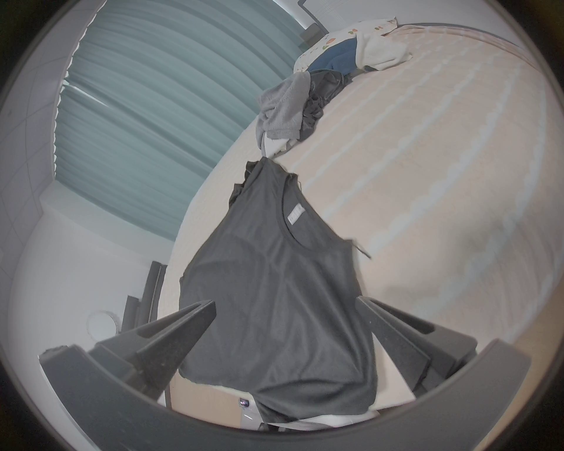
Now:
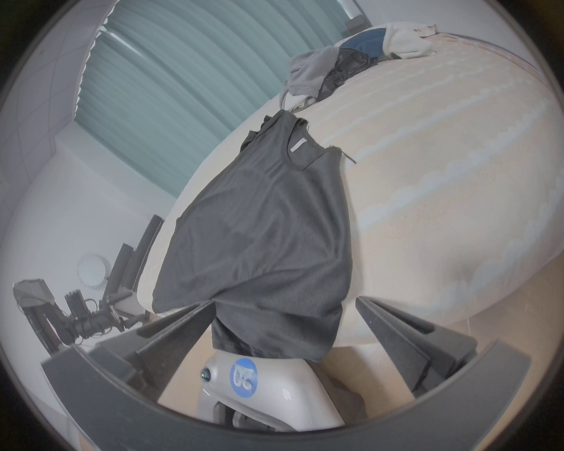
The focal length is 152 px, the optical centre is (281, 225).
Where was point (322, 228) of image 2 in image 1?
[348, 344]
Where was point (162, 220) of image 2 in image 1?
[162, 265]
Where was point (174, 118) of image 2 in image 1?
[154, 164]
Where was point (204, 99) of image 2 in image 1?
[179, 140]
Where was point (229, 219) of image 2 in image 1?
[242, 305]
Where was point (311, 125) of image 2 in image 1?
[303, 182]
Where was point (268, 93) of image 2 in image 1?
[241, 123]
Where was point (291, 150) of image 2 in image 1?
[289, 220]
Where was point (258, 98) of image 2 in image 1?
[233, 130]
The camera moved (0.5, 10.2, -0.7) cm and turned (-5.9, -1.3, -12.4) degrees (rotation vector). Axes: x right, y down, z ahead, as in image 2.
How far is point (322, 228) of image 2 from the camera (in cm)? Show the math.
Same point in image 1: (348, 344)
Lens distortion: too large to triangulate
Estimated depth ≈ 12.2 cm
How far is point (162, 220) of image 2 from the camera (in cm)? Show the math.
Same point in image 1: (162, 265)
Lens distortion: too large to triangulate
Estimated depth ≈ 209.2 cm
